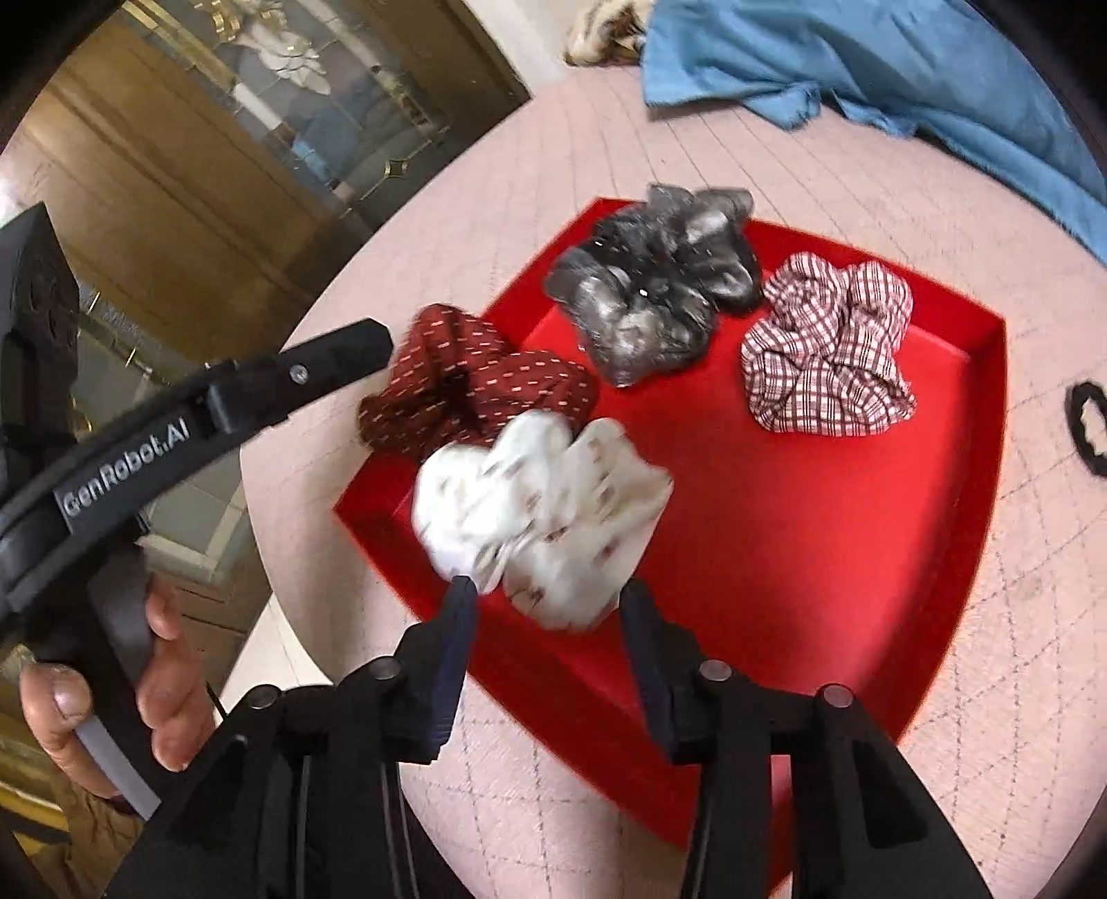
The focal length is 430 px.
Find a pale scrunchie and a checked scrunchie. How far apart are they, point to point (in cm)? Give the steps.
Pale scrunchie: pixel (540, 512), depth ≈ 13.1 cm
Checked scrunchie: pixel (831, 346), depth ≈ 12.8 cm
Gap across the image ≈ 12.4 cm
Depth gap = 13.1 - 12.8 = 0.3 cm
Straight-line distance = √(gap across the image² + depth gap²) = √(12.4² + 0.3²) = 12.4 cm
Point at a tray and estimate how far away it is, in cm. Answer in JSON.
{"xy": [796, 554], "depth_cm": 13.1}
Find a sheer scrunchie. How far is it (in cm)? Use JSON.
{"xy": [651, 277], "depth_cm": 16.5}
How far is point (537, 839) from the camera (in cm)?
12.6
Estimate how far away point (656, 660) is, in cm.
8.3
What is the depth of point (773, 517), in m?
0.139
